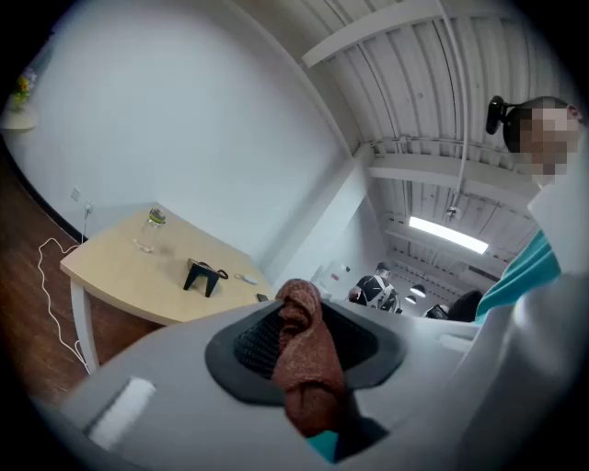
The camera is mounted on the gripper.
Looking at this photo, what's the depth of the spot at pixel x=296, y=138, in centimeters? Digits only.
128.8

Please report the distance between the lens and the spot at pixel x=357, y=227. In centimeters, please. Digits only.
246.8

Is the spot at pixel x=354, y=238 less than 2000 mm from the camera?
no

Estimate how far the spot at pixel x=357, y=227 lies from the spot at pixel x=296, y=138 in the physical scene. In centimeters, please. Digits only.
186.2

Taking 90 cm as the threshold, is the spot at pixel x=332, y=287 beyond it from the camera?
yes

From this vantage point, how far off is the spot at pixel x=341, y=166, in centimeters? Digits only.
173.9

